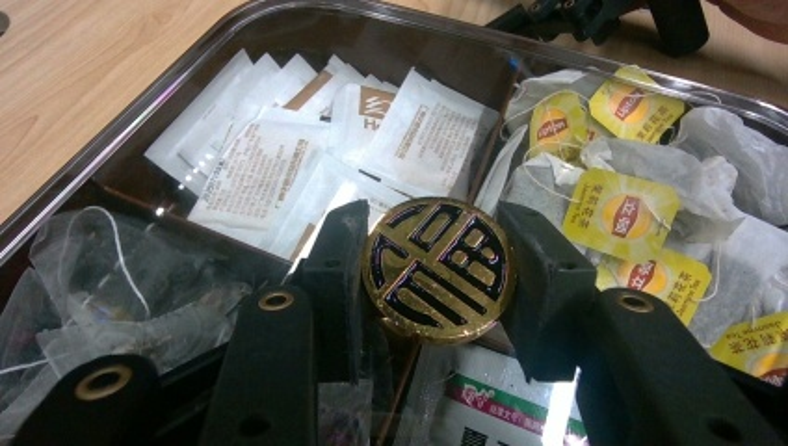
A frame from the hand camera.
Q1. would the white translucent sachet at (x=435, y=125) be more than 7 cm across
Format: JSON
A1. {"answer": false}

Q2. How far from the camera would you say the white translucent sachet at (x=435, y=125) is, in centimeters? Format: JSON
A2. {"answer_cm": 18.9}

